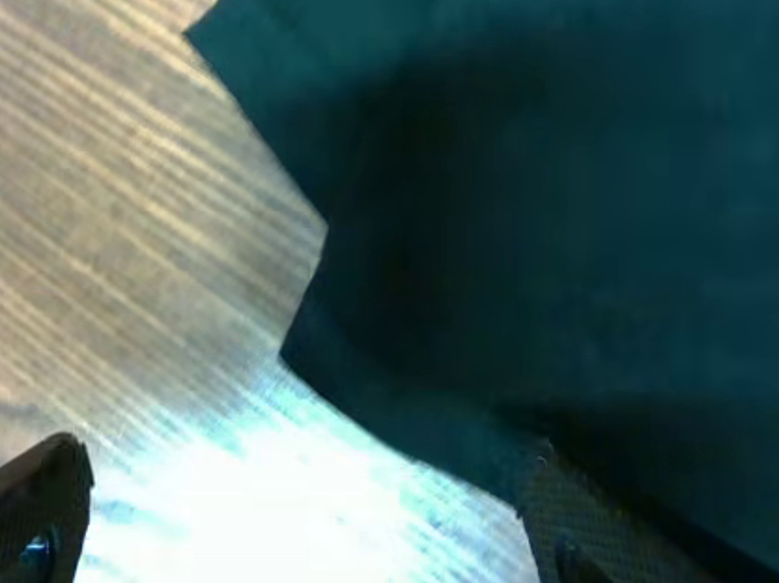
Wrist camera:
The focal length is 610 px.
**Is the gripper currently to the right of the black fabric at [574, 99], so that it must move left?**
no

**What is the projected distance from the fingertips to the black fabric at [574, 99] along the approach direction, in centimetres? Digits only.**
3.3

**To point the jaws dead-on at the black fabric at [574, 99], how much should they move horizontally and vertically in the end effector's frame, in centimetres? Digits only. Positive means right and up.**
[4.6, 5.1]

